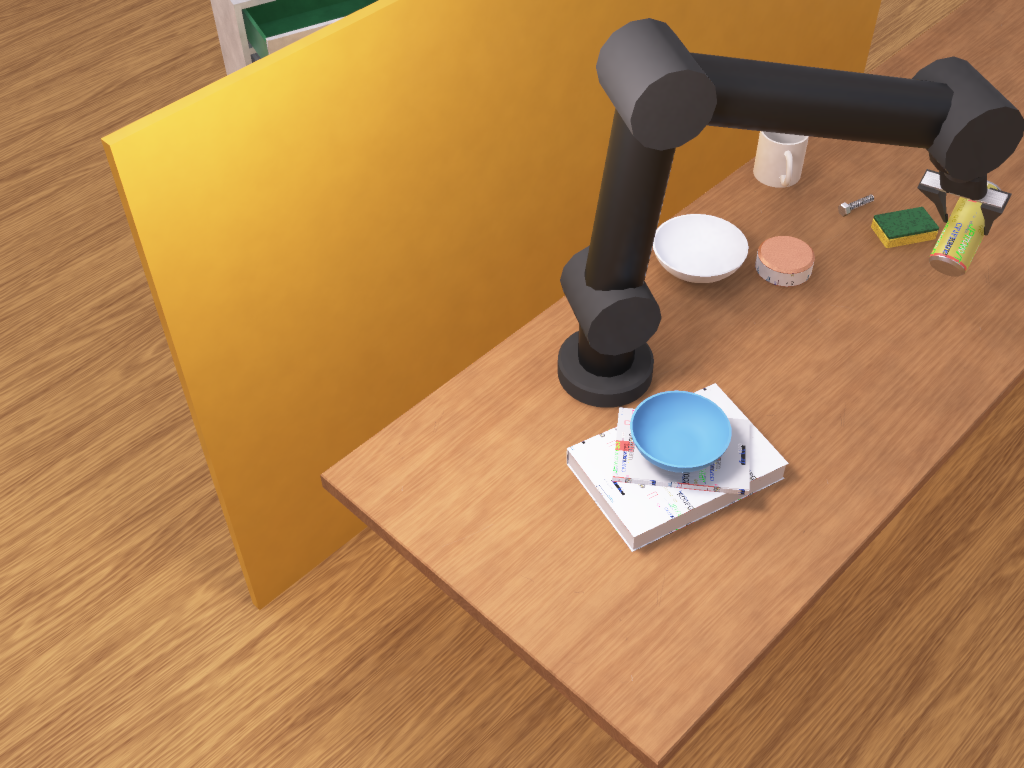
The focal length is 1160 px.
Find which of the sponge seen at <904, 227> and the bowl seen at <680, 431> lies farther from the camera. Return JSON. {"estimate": "sponge"}
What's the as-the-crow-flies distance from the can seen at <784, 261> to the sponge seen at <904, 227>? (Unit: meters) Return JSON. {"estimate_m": 0.22}
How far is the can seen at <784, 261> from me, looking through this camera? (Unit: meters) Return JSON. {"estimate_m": 1.74}
